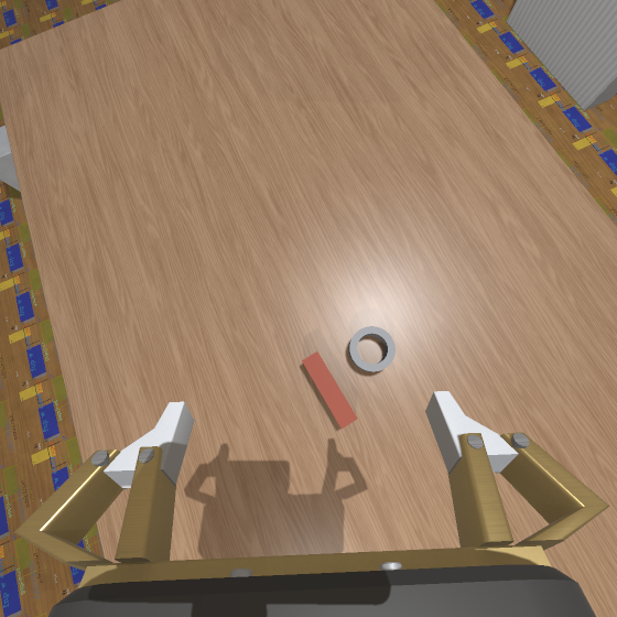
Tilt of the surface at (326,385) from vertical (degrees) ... 90°
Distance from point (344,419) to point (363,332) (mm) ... 90 mm
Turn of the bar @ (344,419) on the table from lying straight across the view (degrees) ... 59°
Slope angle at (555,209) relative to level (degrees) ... 0°
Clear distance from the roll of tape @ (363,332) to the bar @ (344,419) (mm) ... 27 mm
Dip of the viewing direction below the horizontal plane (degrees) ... 76°
